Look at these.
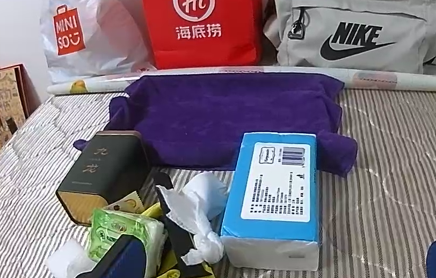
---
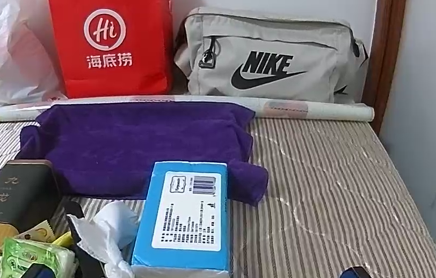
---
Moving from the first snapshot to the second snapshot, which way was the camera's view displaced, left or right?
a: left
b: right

b

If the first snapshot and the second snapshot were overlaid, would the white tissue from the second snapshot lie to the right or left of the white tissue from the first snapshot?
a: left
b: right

a

